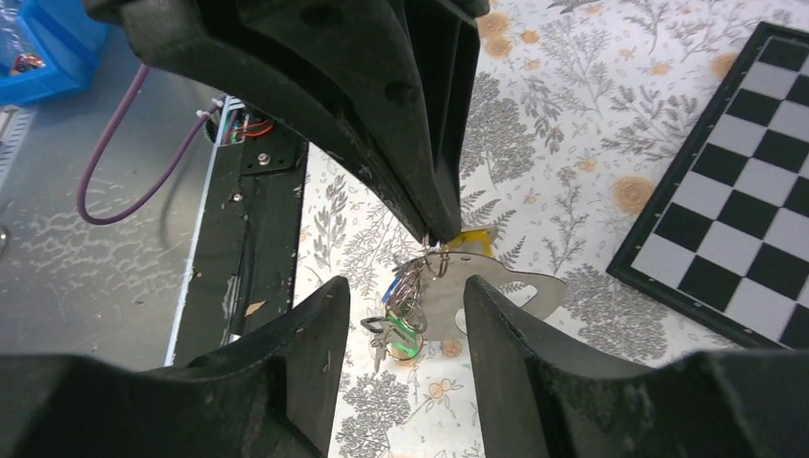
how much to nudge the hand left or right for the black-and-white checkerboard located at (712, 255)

right 24.5 cm

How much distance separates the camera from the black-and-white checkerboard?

32.8 cm

